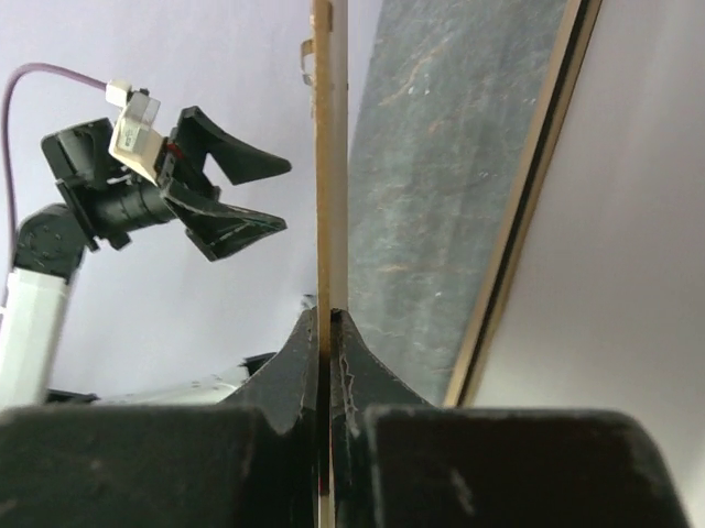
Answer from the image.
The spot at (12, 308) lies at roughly 47.6 cm from the camera.
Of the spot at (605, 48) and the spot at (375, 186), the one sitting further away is the spot at (375, 186).
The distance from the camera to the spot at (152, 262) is 83.7 cm.
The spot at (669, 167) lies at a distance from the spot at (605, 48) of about 11.1 cm.
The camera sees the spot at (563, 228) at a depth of 36.2 cm.
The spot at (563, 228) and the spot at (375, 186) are 37.4 cm apart.
